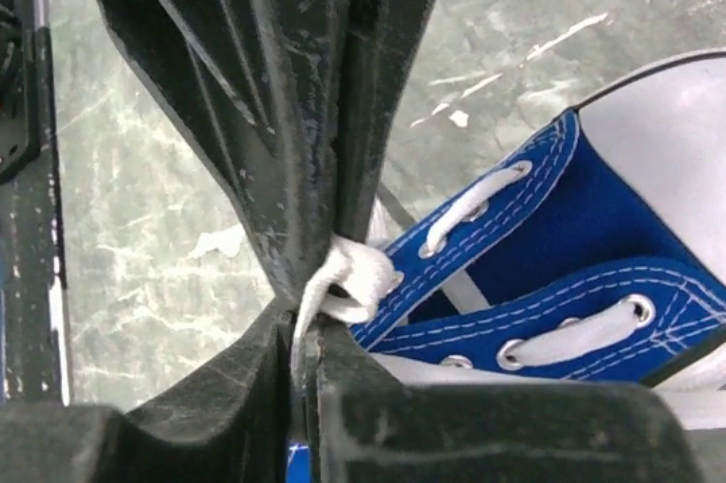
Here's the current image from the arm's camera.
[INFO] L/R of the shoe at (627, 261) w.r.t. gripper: right
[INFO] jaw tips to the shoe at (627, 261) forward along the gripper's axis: 9 mm
